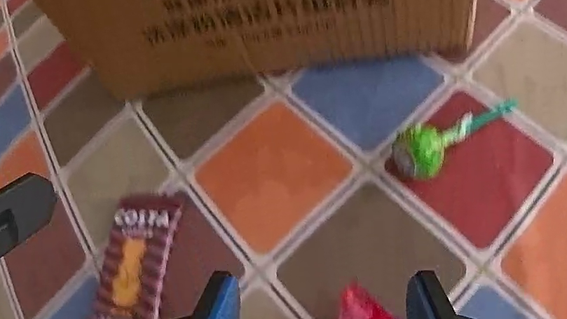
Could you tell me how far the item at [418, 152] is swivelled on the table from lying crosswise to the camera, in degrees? 25 deg
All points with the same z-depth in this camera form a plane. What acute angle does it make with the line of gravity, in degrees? 57 deg
